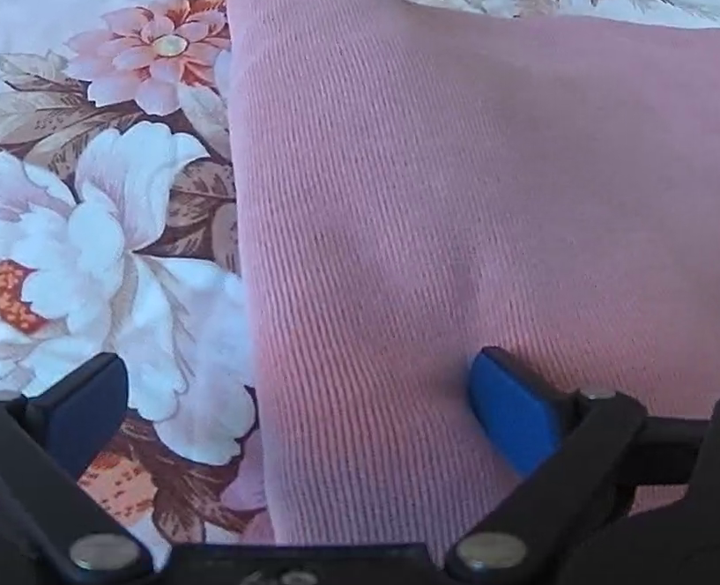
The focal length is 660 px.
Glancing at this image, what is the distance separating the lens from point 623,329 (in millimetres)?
171

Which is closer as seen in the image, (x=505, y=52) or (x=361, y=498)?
(x=361, y=498)

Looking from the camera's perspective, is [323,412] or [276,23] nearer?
[323,412]

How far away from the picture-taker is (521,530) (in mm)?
69

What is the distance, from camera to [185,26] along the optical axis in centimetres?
28.4

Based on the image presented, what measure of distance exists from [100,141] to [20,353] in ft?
0.31

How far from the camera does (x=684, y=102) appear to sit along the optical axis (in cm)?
25.2

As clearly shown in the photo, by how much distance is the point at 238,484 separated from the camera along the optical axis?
0.531ft

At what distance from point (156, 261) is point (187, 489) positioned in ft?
0.25

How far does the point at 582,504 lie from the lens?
75 millimetres

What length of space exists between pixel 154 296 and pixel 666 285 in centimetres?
15.6

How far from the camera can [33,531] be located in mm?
64

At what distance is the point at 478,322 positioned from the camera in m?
0.16

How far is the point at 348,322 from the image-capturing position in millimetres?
160

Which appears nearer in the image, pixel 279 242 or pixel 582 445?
pixel 582 445

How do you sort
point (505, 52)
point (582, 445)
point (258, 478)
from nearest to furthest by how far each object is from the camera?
point (582, 445) < point (258, 478) < point (505, 52)

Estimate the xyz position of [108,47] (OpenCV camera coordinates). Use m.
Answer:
(-0.113, -0.110, 0.268)

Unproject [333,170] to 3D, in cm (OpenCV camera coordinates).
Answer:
(-0.7, -3.4, 18.2)

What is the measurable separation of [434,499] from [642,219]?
118 mm

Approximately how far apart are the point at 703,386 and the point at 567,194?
0.07 m

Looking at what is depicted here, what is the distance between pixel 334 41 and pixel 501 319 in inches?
4.33

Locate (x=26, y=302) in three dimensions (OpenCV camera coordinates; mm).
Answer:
(-103, 5, 186)

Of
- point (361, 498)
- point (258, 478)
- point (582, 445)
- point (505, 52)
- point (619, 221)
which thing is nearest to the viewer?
point (582, 445)
